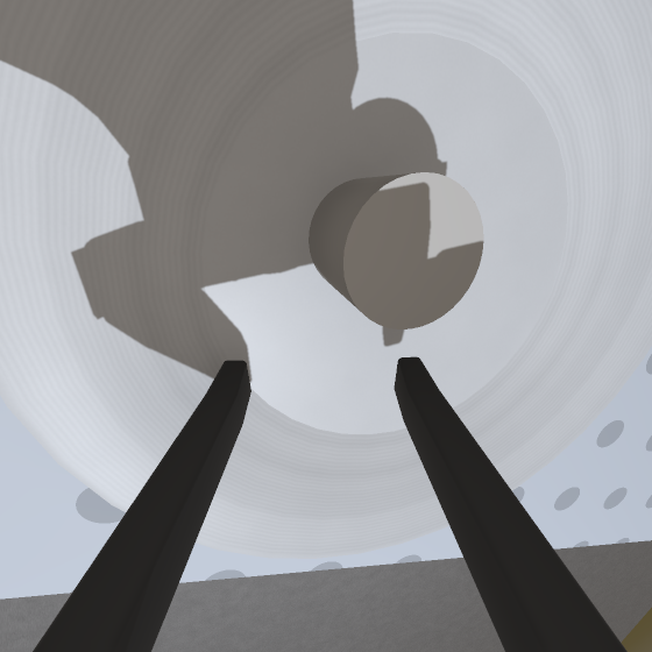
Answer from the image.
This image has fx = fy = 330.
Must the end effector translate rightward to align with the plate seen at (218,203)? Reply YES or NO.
NO
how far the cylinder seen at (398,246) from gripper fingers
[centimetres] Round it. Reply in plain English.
Distance from the fingertips to the cylinder seen at (398,246): 6 cm.
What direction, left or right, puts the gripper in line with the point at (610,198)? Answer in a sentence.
For alignment with the point at (610,198), the direction of travel is right.
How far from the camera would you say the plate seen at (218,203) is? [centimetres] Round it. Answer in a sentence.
In this image, the depth of the plate seen at (218,203) is roughly 10 cm.
